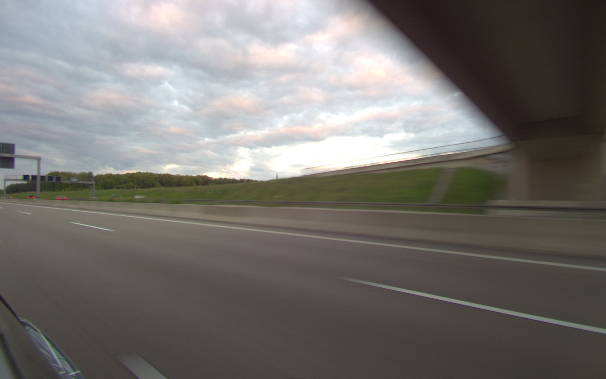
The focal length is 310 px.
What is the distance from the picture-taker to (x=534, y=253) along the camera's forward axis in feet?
24.1

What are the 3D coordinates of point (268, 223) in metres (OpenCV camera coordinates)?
(-1.32, 1.47, 13.78)

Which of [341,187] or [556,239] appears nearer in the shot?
[556,239]

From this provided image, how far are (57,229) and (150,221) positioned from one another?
4335 mm

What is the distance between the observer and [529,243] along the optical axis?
7612 mm

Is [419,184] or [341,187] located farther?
[341,187]

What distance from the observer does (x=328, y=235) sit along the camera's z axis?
11.0m

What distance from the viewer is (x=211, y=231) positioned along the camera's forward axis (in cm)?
1255

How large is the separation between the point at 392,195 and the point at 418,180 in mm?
3452

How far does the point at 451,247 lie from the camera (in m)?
8.40

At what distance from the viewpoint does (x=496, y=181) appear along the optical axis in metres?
29.8

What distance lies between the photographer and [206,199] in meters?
57.3

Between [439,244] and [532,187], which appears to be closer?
[439,244]

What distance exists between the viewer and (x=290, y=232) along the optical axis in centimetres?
1181

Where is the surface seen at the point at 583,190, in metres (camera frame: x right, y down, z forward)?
(21.55, 0.19, 23.84)

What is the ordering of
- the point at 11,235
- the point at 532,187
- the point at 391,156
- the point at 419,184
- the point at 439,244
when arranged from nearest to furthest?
the point at 439,244 < the point at 11,235 < the point at 532,187 < the point at 419,184 < the point at 391,156

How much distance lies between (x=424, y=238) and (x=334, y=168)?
3695cm

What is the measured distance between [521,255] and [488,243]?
95 cm

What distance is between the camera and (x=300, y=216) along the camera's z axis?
1271 cm

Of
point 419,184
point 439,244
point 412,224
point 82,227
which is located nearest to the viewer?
point 439,244

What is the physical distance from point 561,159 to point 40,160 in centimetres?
7020

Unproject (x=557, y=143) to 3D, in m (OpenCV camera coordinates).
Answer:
(17.09, -2.86, 20.74)

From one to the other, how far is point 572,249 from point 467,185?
26.1 m
